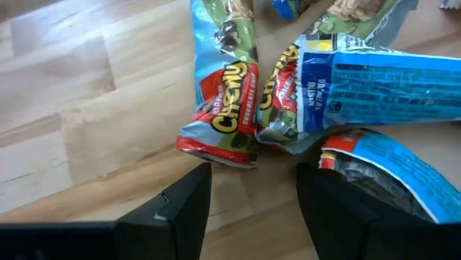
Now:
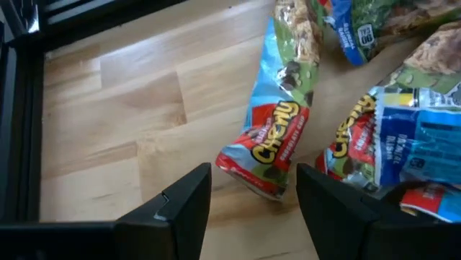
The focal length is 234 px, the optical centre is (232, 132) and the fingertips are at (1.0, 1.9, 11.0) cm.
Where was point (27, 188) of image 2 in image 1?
out of view
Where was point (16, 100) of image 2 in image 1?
out of view
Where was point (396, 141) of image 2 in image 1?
[316, 87]
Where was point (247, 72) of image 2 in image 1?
[183, 31]
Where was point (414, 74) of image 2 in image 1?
[335, 21]
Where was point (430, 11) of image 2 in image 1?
out of view
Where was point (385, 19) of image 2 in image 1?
out of view
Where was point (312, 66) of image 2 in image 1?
[248, 21]
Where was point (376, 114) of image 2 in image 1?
[298, 62]
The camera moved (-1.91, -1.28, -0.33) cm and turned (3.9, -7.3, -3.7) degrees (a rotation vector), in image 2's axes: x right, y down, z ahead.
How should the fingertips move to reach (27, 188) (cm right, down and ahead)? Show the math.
In image 1: out of view, so can't triangulate
Estimated depth ≈ 14.0 cm
Right of the camera ≈ -12.5 cm
Down from the camera ≈ 3.4 cm
Offset = (right, down, depth) - fingertips = (-12.5, 3.4, 14.0) - (1.0, 1.9, 11.0) = (-13.5, 1.5, 3.0) cm
If I closed now, would that point be between the fingertips? no
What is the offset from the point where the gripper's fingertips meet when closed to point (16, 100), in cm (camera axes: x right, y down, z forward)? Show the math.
In image 1: out of view, so can't triangulate
Estimated depth ≈ 15.0 cm
Right of the camera ≈ -14.0 cm
Down from the camera ≈ -2.1 cm
Offset = (right, down, depth) - fingertips = (-14.0, -2.1, 15.0) - (1.0, 1.9, 11.0) = (-15.0, -4.0, 4.0) cm
If I closed now, would that point be between the fingertips? no
